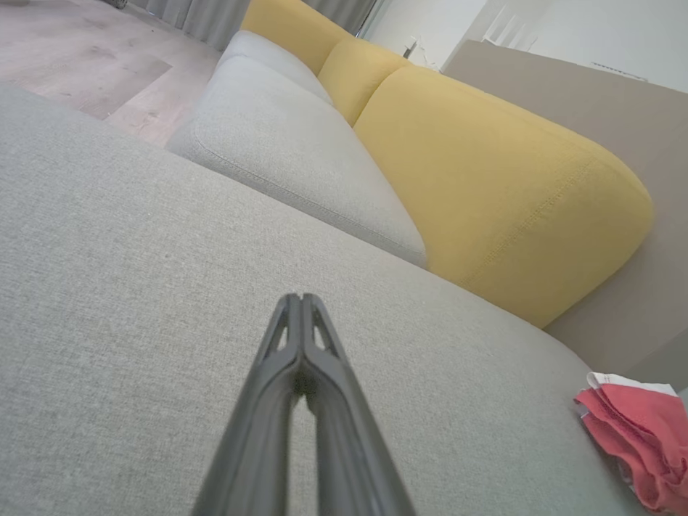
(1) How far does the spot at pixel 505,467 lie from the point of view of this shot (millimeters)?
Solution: 294 mm
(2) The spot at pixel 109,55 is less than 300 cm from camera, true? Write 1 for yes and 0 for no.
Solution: 1
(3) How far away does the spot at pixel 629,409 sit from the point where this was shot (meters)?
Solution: 0.409 m
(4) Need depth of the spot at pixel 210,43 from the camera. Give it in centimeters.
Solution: 317.4 cm
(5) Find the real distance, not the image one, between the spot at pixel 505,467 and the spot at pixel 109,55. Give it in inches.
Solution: 85.0 in
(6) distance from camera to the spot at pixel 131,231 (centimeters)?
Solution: 24.9 cm
